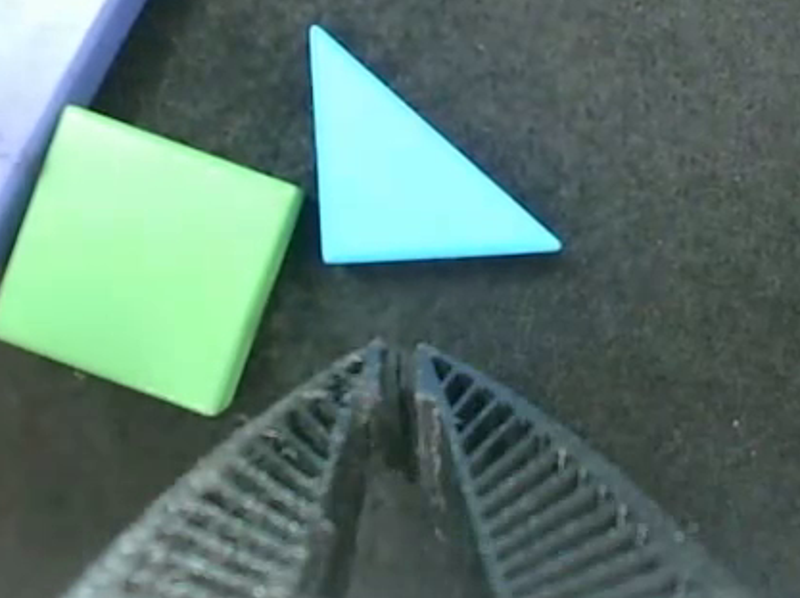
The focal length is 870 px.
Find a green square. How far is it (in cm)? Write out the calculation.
Pixel: (148, 255)
Edges: (25, 218), (266, 306)
Size in the image = sqrt((266 - 25)^2 + (306 - 218)^2) = 257 px
Actual size ≈ 3.8 cm
Depth = focal length * actual size / size in the image = 870 * 3.8 / 257 = 12.9 cm
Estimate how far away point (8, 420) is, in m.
0.14
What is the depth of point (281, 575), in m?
0.09
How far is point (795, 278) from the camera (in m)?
0.14
